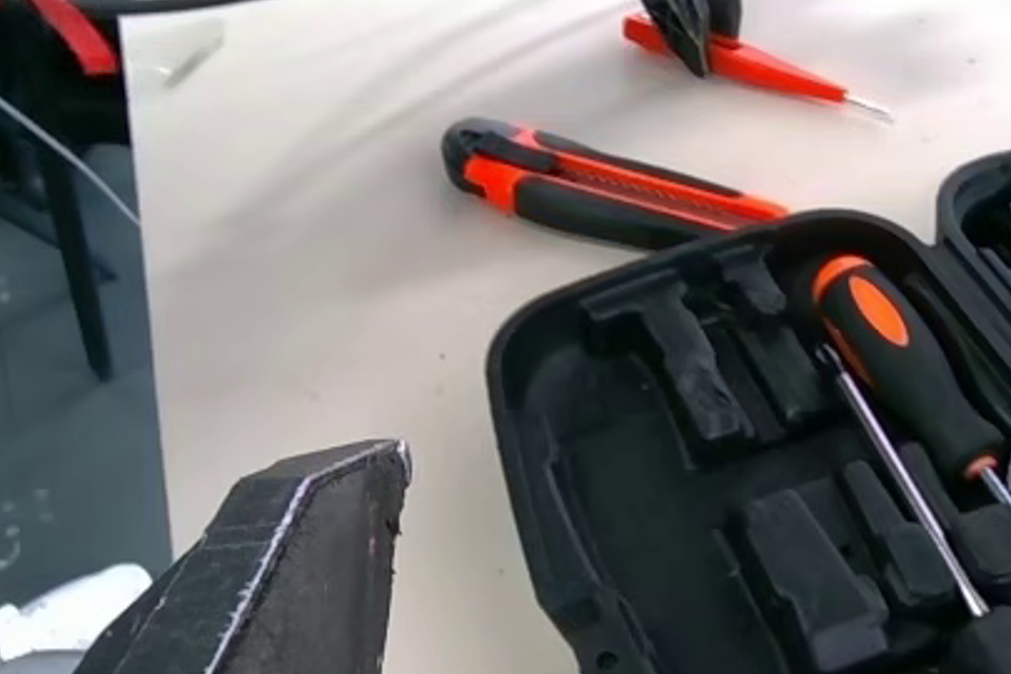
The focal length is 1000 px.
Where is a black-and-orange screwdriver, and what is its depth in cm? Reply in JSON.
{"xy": [877, 330], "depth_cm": 28.3}
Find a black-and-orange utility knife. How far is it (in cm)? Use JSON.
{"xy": [550, 180], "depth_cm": 35.5}
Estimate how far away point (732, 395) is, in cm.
27.7
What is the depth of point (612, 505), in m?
0.275
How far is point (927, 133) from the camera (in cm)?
38.5
